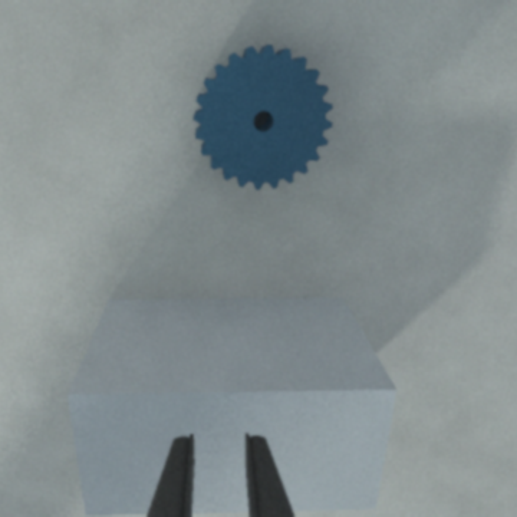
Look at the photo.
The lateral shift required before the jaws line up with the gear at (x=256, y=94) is 0.5 inches right.
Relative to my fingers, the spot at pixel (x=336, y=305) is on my right.
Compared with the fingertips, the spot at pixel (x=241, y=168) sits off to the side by 0.3 inches right.
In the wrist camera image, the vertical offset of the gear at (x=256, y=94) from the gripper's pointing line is 3.7 inches up.
